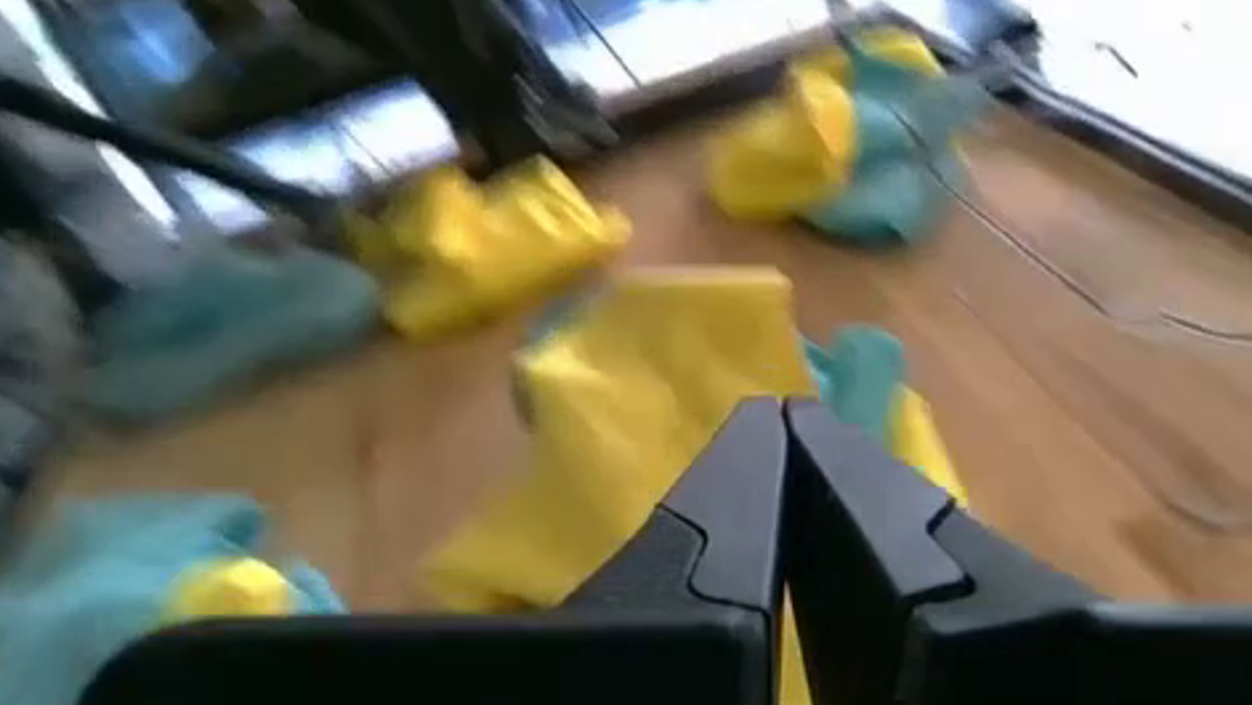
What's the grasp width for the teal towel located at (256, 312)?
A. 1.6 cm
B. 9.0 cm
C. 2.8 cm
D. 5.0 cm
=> B
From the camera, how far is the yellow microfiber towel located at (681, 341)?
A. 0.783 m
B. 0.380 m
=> B
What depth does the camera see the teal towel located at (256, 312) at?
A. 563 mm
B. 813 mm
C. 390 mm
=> A
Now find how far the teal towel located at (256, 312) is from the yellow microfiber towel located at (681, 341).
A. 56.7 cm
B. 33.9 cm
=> B
